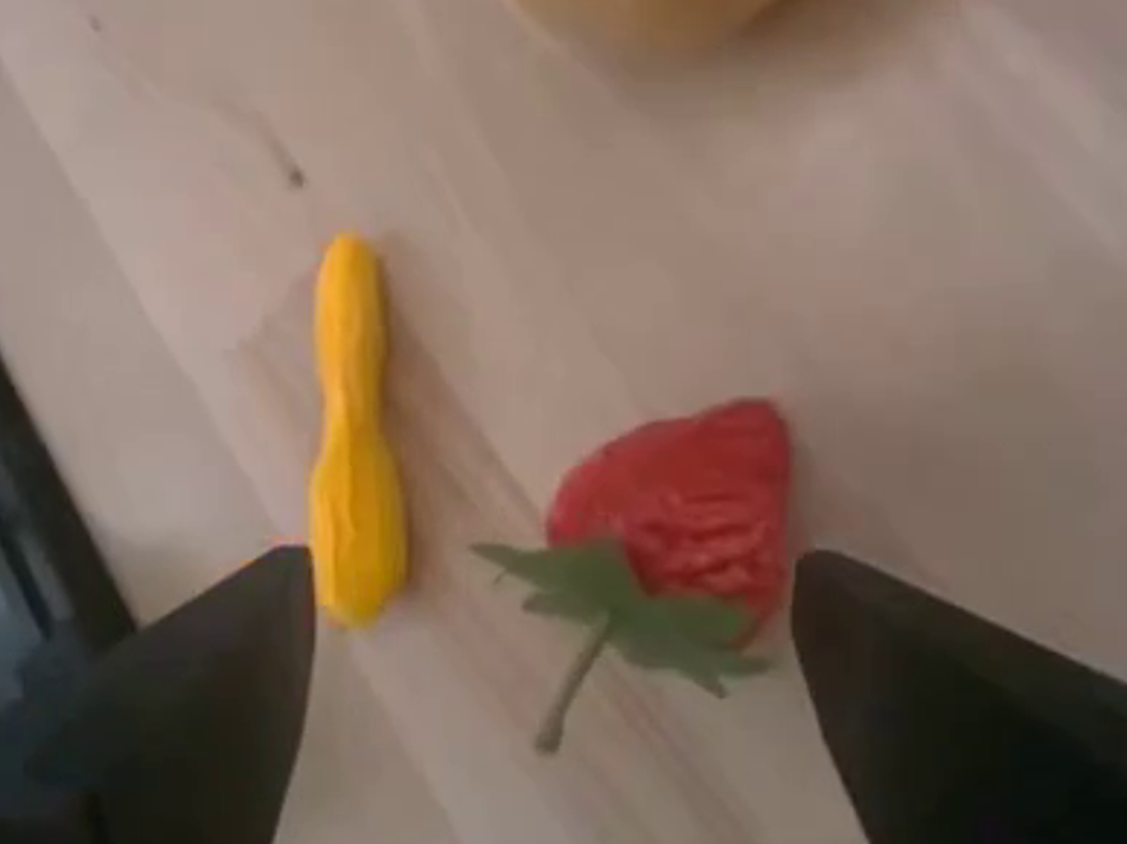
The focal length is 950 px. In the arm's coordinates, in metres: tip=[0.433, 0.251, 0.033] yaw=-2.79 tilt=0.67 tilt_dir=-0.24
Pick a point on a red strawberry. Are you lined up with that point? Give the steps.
Red strawberry: at (679, 525)
Spot straight below the gripper: (642, 561)
Offset right in the picture: about 0.004 m
Offset up in the picture: about 0.006 m
Picture right, in the arm's axes = (cos(yaw), sin(yaw)) = (cos(-2.79), sin(-2.79)) = (-0.939, -0.344)
Picture up, in the arm's axes = (-sin(yaw), cos(yaw)) = (0.344, -0.939)
Move = offset right * picture right + offset up * picture up = 0.004 * (-0.939, -0.344) + 0.006 * (0.344, -0.939) = (-0.002, -0.007) m
New position = tip + move = (0.433, 0.251) + (-0.002, -0.007) = (0.431, 0.244) m
Length of the move = sqrt((-0.002)^2 + (-0.007)^2) = 0.007 m
Lined up (within 0.02 m)? 0.007 < 0.02, so yes
